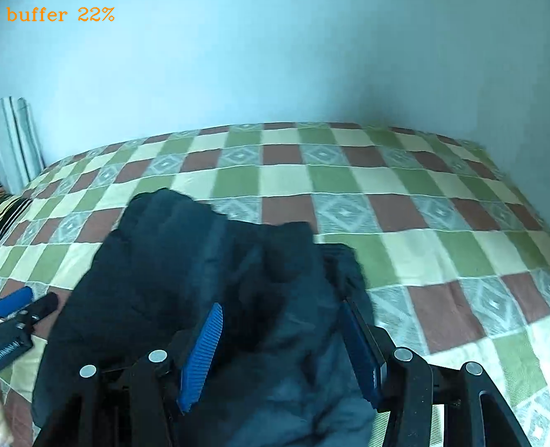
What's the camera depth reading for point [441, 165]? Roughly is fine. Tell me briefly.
Around 57 centimeters.
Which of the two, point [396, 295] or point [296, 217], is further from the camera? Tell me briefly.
Point [296, 217], I'd say.
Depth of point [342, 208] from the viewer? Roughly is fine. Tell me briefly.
Its depth is about 44 centimeters.
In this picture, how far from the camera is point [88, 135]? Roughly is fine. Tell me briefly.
Roughly 79 centimeters from the viewpoint.
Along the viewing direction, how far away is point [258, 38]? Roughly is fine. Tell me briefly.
The camera is 62 centimeters from point [258, 38].
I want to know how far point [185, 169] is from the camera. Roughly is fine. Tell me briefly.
The camera is 57 centimeters from point [185, 169].
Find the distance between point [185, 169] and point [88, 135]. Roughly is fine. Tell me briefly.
63 centimeters or so.
